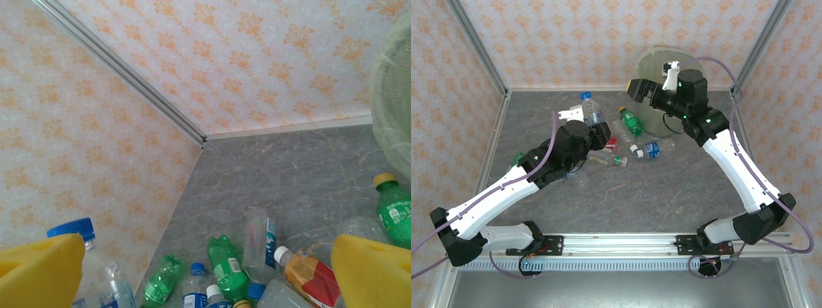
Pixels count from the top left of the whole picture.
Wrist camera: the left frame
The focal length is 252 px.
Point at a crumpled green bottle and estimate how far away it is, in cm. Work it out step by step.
Position in the image: (160, 279)
Edges: (150, 277), (173, 290)
Span in the image = sqrt((173 - 150)^2 + (290 - 277)^2) = 26 px
True span ≈ 6.3 cm
Depth = focal length * true span / span in the image = 252 * 6.3 / 26 = 61.1 cm
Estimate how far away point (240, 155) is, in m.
0.733
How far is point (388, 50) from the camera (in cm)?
22.7
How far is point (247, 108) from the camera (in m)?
0.711
